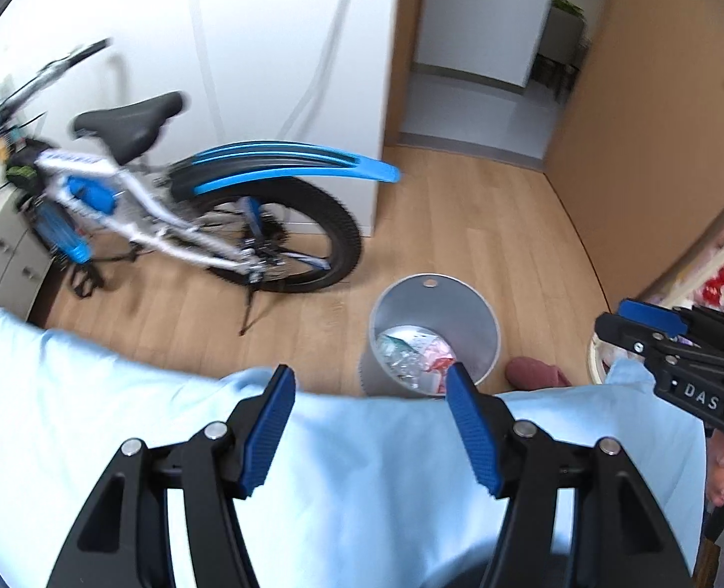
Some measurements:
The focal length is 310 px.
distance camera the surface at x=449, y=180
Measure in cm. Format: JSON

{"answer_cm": 111.3}

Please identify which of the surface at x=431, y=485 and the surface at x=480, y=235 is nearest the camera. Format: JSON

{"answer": "surface at x=431, y=485"}

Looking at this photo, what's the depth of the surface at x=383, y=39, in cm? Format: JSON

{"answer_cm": 43.2}

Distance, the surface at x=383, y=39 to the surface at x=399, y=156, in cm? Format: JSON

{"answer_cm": 76.1}

